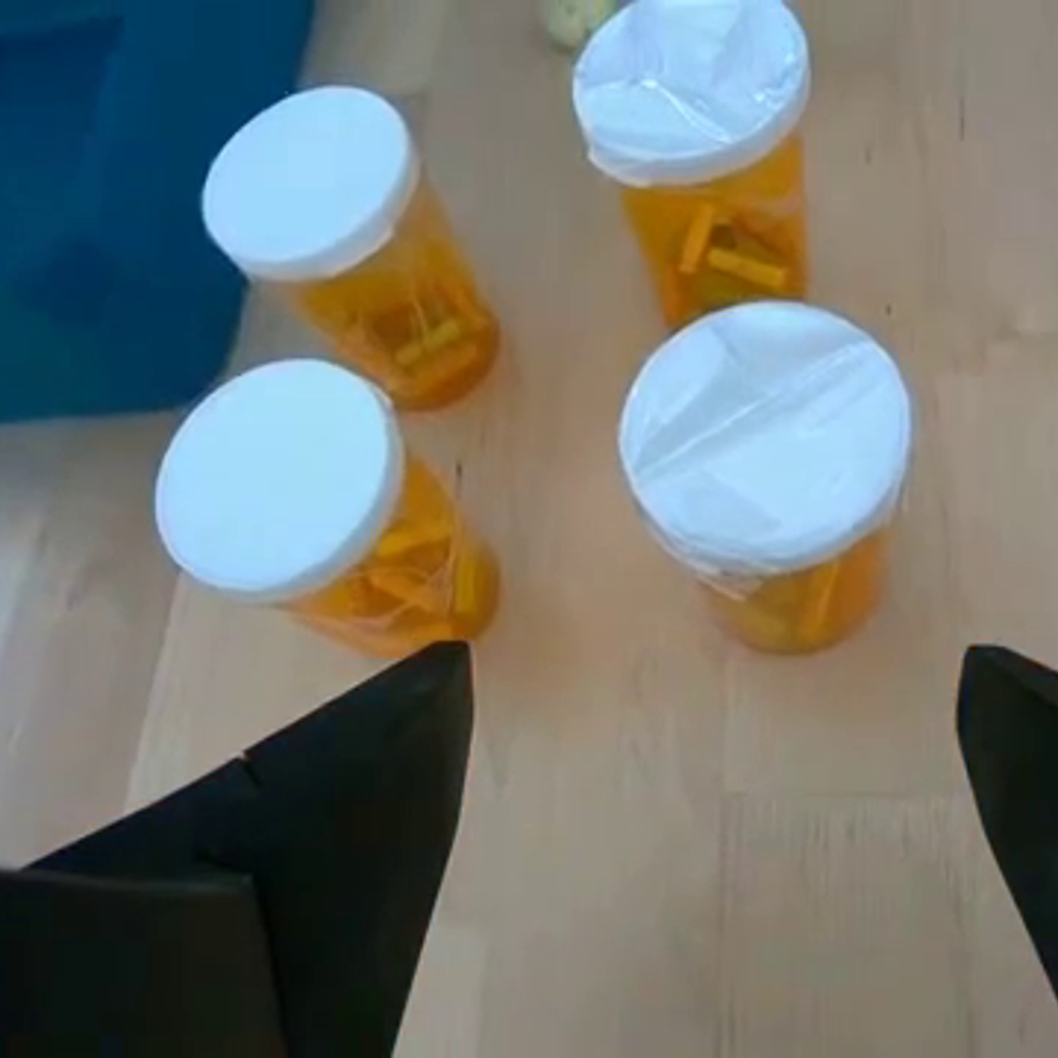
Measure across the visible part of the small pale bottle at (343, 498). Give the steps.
True size ≈ 4.1 cm
Edge pixels: (295, 616), (383, 402)
Size in pixels = √((383 - 295)² + (616 - 402)²) = 231 px
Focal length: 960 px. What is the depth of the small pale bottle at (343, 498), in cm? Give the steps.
Depth = focal length · true size / size in pixels = 960 · 4.1 / 231 = 17.0 cm
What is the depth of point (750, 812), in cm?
19.1
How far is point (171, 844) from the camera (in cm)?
6.4
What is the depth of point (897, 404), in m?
0.144
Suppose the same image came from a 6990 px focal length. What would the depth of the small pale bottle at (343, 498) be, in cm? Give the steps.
Depth = focal length · true size / size in pixels = 6990 · 4.1 / 231 = 124.1 cm
